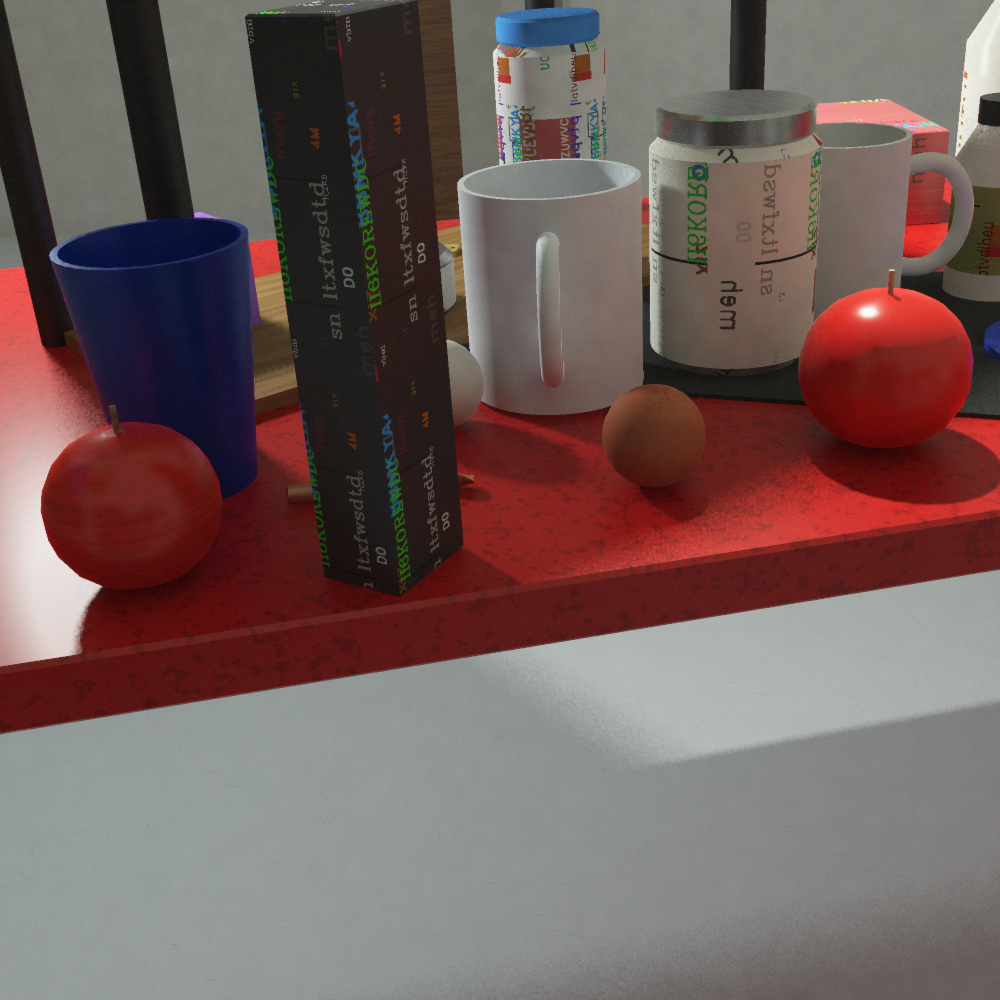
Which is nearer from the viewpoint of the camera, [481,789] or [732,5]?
[732,5]

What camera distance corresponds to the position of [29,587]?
485mm

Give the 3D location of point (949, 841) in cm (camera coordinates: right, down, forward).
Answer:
(46.0, 34.9, 129.1)

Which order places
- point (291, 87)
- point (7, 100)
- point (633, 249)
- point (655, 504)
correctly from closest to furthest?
point (291, 87), point (655, 504), point (633, 249), point (7, 100)

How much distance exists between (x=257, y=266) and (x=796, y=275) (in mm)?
413

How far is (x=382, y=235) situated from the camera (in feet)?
1.347

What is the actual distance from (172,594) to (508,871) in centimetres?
89.7

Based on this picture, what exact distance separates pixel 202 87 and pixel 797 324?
3.300 m

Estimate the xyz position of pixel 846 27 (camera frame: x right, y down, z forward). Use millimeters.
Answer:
(885, -1207, 3222)

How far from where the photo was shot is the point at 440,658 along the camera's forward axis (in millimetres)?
468

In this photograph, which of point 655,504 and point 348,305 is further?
point 655,504

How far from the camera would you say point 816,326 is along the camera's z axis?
0.538 meters

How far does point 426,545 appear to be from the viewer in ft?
1.538

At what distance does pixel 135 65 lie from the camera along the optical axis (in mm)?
529

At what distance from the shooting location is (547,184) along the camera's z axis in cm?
63.4

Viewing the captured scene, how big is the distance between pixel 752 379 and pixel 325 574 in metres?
0.258

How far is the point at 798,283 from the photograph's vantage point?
0.613 metres
